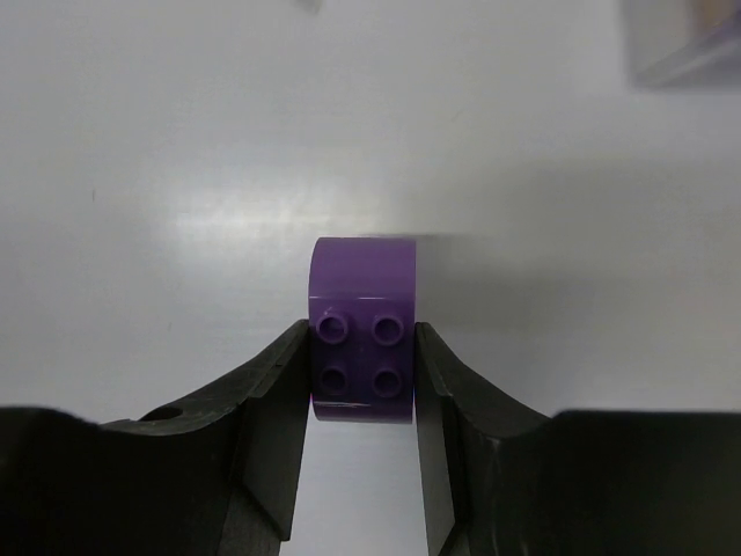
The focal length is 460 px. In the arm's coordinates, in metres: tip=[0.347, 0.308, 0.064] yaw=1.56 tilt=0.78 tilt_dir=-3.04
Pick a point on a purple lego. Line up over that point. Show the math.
Purple lego: pixel (364, 277)
Spot straight below the gripper: (363, 333)
Error right in the image ≈ 0.004 m
Error up in the image ≈ 0.020 m
Image right, in the arm's axes = (cos(yaw), sin(yaw)) = (cos(1.56), sin(1.56)) = (0.011, 1.000)
Image up, in the arm's axes = (-sin(yaw), cos(yaw)) = (-1.000, 0.011)
Move = error right × image right + error up × image up = 0.004 × (0.011, 1.000) + 0.020 × (-1.000, 0.011) = (-0.020, 0.004) m
Goal = tip + move = (0.347, 0.308) + (-0.020, 0.004) = (0.327, 0.312) m
Distance to move = √((-0.020)² + 0.004²) = 0.02040 m
Lined up to begin with (within 0.02 m)? 0.02040 ≥ 0.02, so no
